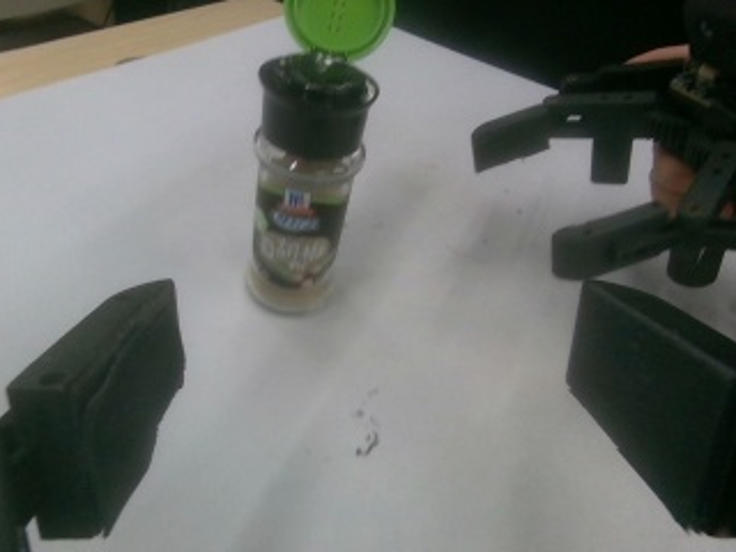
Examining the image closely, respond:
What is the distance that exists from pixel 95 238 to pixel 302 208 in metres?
0.121

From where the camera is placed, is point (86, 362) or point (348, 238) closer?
point (86, 362)

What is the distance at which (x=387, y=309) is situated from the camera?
247 millimetres

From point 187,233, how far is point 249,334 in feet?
0.239

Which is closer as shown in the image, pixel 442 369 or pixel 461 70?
pixel 442 369

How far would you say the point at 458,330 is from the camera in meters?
0.248

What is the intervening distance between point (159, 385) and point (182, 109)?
30.2 centimetres

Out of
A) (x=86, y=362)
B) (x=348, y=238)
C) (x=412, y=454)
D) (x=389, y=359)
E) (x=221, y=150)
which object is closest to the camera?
(x=86, y=362)

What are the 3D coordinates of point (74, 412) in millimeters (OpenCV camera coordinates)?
(-37, 17, 59)

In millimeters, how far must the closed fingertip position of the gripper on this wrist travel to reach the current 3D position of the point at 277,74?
94

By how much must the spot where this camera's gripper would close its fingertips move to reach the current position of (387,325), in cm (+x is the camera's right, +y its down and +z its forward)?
(0.9, 1.6, 12.6)

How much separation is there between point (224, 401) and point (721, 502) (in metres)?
0.160

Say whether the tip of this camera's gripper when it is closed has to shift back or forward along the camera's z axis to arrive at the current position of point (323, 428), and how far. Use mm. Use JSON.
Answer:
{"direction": "forward", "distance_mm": 80}

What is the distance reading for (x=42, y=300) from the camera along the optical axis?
0.669ft

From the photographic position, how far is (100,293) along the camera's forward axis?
21.3cm

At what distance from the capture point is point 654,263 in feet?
1.067

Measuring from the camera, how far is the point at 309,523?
0.168m

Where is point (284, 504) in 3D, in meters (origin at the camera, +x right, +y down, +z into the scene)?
(-0.029, 0.079, 0.170)

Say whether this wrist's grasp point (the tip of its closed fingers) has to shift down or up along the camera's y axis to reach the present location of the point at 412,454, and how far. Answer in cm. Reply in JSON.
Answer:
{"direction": "down", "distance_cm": 6.2}

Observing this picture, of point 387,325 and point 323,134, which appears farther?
point 387,325

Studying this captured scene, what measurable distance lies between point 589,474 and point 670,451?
5.79 inches

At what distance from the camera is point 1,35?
1.664m

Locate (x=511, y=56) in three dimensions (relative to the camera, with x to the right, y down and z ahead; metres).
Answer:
(0.162, -0.249, 0.579)

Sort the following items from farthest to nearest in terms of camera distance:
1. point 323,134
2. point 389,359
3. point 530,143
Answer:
point 530,143 > point 389,359 > point 323,134

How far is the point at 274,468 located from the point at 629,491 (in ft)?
0.463

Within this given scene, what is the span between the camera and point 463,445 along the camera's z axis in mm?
203

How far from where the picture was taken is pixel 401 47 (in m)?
0.509
